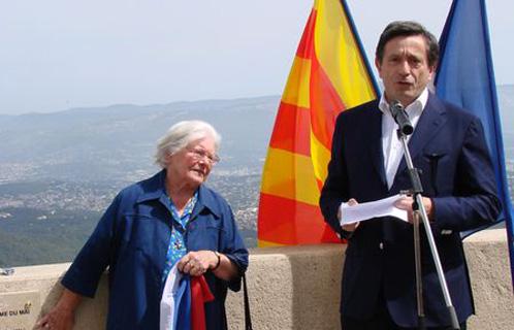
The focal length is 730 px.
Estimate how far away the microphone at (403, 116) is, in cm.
274.3
